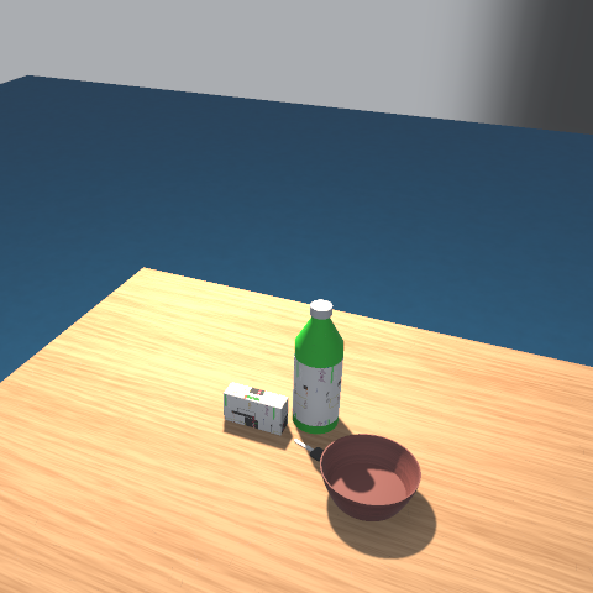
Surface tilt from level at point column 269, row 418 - 90°
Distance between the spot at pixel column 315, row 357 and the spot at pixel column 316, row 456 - 5.6 in
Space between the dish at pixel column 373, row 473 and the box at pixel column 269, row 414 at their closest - 3.6 in
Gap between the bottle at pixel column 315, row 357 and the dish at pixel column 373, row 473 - 2.4 in
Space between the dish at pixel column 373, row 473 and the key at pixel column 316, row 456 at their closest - 1.1 in
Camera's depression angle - 30°
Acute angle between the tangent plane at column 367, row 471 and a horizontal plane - 0°
